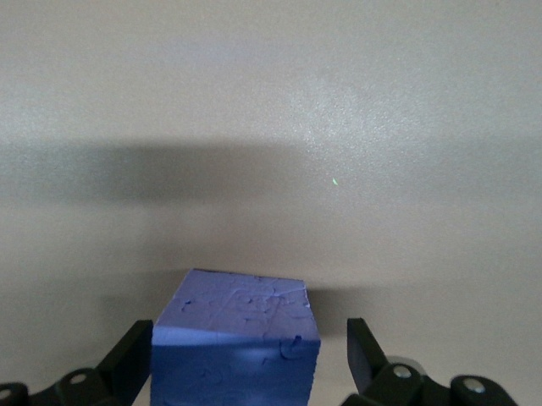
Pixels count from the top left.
point <462, 171> camera range - 17 cm
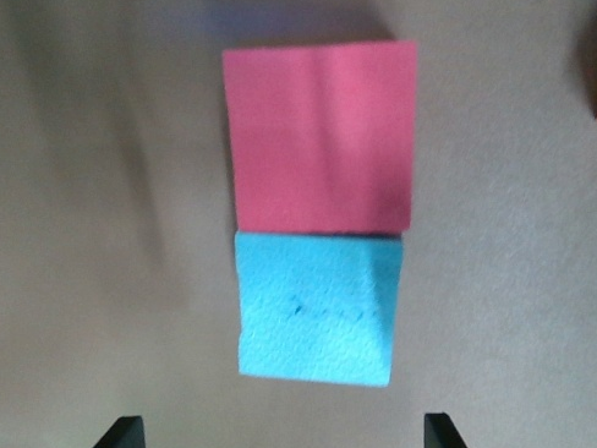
point <222, 185> camera range - 23 cm
